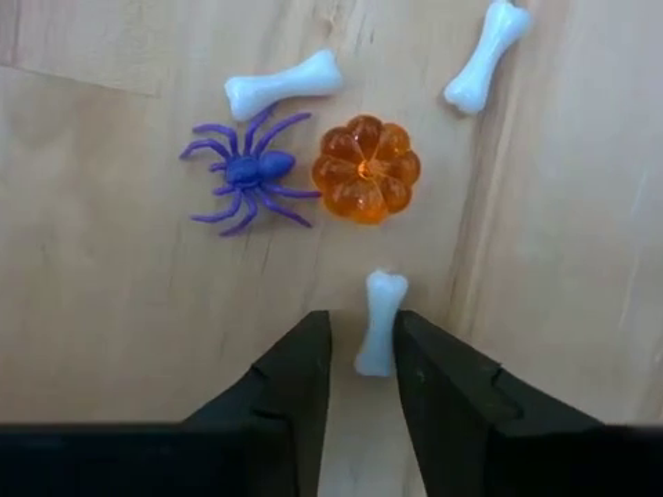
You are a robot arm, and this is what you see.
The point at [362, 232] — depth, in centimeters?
10.4 centimeters
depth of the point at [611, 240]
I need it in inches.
4.3 inches
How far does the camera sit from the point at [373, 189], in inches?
3.9 inches
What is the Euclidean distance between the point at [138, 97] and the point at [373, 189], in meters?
0.055 meters
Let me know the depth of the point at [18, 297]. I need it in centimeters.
10.1 centimeters
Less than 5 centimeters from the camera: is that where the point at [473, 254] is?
No
